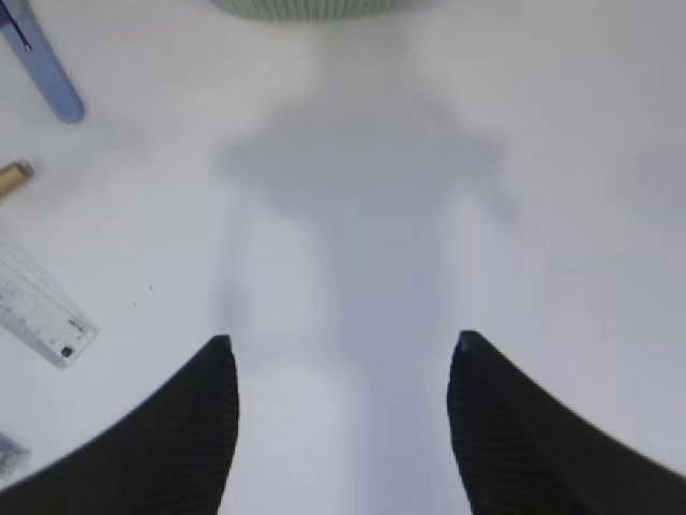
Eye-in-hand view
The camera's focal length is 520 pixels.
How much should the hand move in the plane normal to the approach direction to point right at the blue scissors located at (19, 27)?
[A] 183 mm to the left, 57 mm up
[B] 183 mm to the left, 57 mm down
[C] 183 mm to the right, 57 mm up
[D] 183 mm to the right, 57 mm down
A
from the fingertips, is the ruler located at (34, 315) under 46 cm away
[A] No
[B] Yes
B
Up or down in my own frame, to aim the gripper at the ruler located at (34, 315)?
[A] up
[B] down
B
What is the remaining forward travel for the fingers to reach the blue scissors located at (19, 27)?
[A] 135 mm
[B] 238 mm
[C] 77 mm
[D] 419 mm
B
